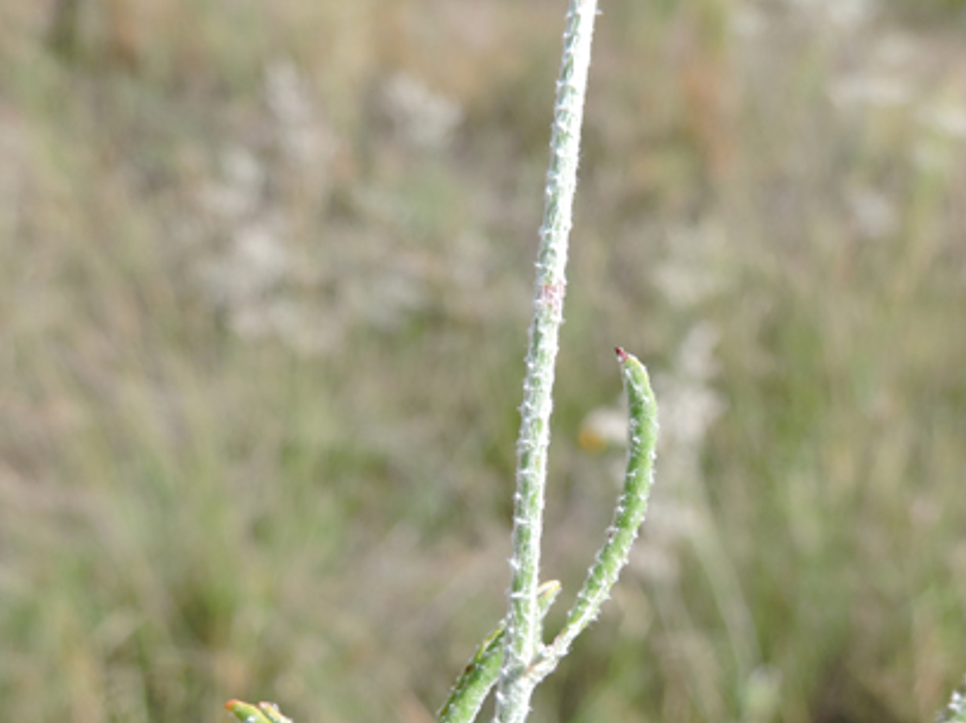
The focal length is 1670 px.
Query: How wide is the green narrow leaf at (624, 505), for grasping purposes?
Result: 0.002 m
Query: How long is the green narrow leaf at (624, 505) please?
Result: 0.020 m
